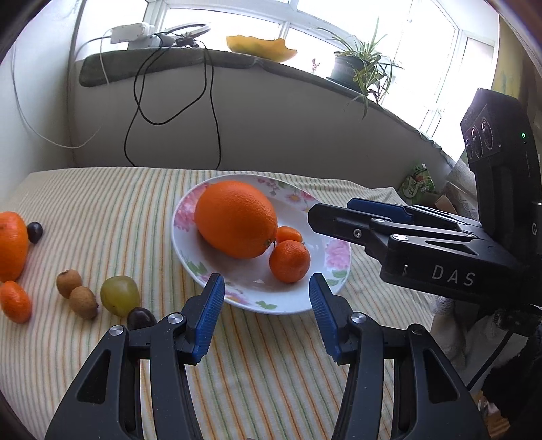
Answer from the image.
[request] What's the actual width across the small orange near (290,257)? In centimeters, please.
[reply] Best guess: 3 centimeters.
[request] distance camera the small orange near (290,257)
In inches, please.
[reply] The small orange near (290,257) sits about 7 inches away.
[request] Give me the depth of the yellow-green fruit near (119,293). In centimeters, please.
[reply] The depth is 12 centimeters.
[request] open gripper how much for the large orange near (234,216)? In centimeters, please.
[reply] Maybe 7 centimeters.
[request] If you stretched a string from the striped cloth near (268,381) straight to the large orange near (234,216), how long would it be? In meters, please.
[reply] Around 0.13 meters, point to point.
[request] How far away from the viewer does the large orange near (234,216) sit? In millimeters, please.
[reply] The large orange near (234,216) sits about 155 millimeters away.
